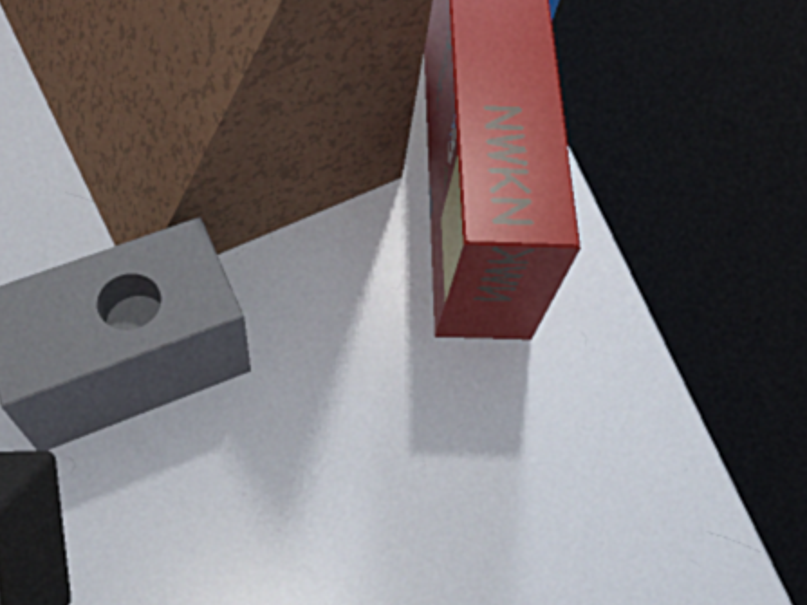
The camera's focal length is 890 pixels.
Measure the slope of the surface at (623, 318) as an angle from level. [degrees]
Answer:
0 deg
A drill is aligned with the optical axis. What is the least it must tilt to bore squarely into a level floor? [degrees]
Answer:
28 deg
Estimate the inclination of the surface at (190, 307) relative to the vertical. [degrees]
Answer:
90 deg
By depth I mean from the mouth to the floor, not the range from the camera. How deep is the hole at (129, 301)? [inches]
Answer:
0.5 in
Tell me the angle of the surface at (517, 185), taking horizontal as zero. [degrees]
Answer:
0 deg
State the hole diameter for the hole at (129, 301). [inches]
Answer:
0.7 in
